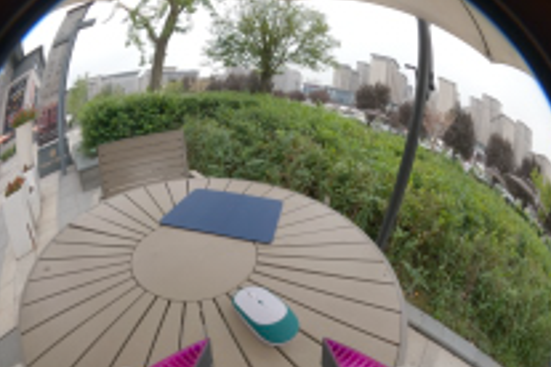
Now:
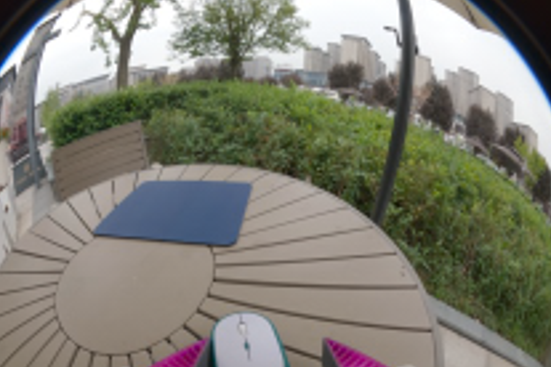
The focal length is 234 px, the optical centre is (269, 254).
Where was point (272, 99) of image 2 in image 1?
[301, 119]
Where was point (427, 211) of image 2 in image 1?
[432, 237]
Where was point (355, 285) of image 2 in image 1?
[350, 277]
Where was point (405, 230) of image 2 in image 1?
[411, 253]
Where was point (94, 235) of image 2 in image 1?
[160, 224]
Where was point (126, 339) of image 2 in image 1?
[197, 292]
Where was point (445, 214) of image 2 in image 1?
[450, 241]
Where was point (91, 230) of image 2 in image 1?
[156, 220]
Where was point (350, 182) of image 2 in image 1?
[364, 205]
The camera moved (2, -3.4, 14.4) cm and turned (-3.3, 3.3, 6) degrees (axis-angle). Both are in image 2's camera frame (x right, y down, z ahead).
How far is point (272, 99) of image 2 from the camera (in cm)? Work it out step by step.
Same point in image 1: (301, 119)
Lens distortion: too large to triangulate
Depth ≈ 206.1 cm
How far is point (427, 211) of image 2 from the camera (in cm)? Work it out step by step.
Same point in image 1: (432, 237)
Lens distortion: too large to triangulate
Depth ≈ 119.4 cm
